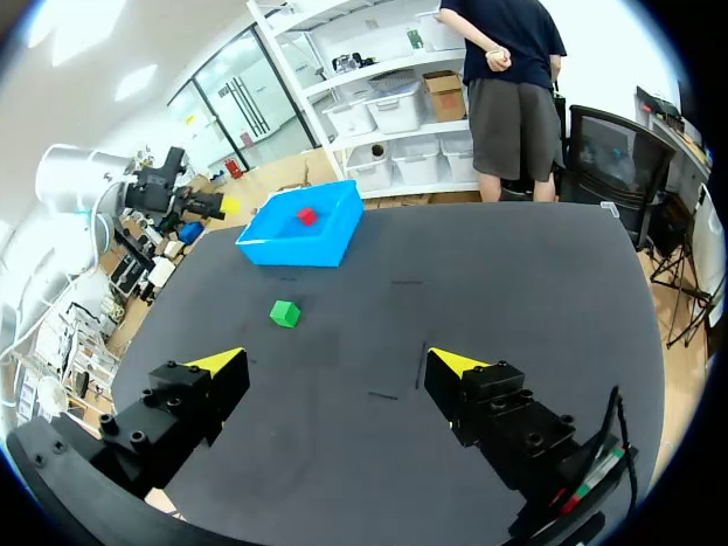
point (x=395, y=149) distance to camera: 57 in
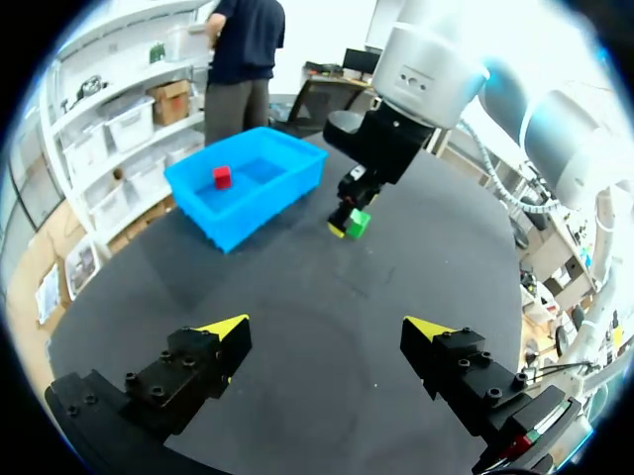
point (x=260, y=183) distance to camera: 14 in
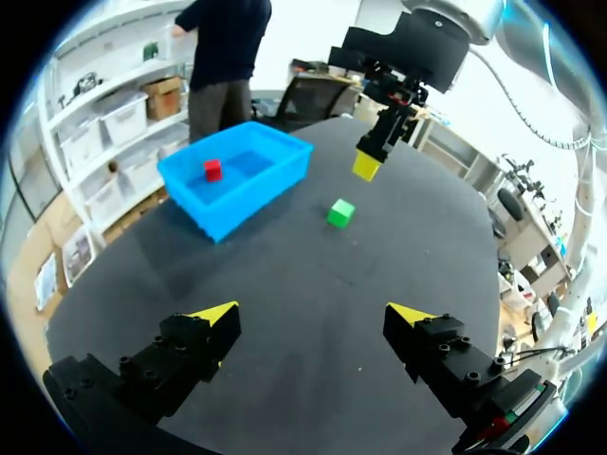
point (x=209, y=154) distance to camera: 13 in
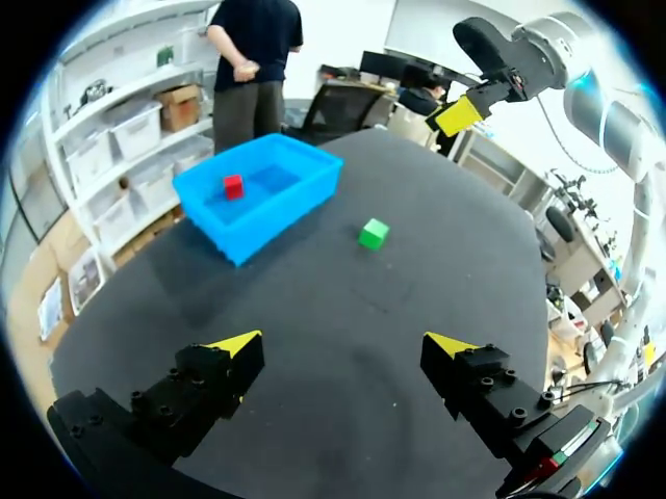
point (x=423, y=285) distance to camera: 12 in
